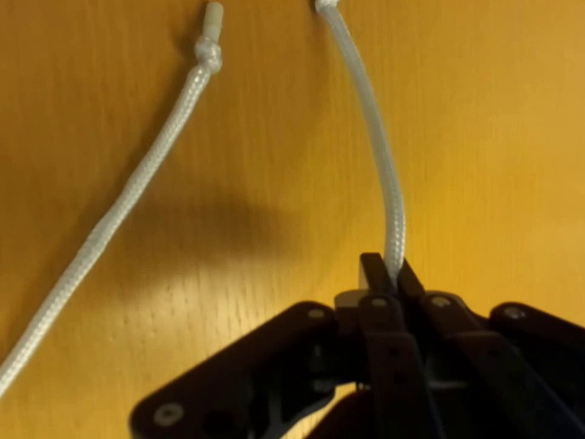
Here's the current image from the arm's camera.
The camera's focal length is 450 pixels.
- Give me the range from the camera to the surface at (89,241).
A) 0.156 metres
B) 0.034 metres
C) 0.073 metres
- A) 0.156 metres
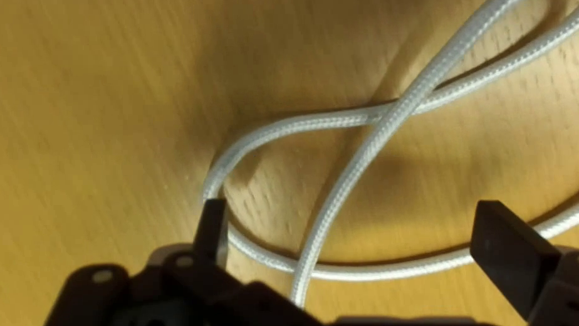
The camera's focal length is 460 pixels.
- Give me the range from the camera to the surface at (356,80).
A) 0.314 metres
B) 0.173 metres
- B) 0.173 metres
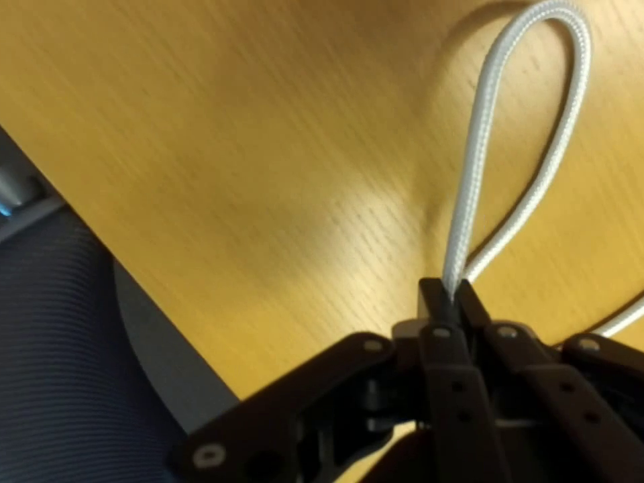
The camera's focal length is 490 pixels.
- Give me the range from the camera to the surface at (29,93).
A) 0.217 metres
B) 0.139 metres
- A) 0.217 metres
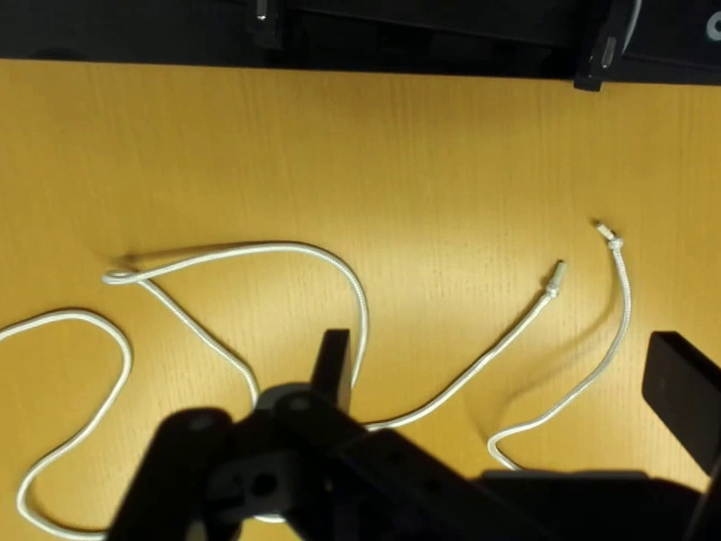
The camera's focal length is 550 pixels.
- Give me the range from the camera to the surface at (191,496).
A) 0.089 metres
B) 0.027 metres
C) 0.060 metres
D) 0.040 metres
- A) 0.089 metres
